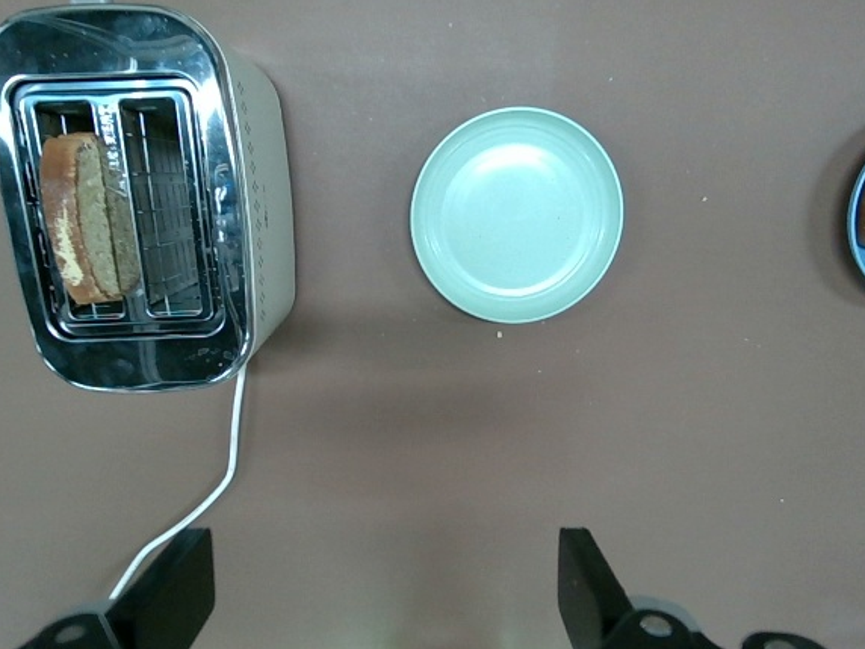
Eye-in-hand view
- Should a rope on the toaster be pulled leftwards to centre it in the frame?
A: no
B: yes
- A
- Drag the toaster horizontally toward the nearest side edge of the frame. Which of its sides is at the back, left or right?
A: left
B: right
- B
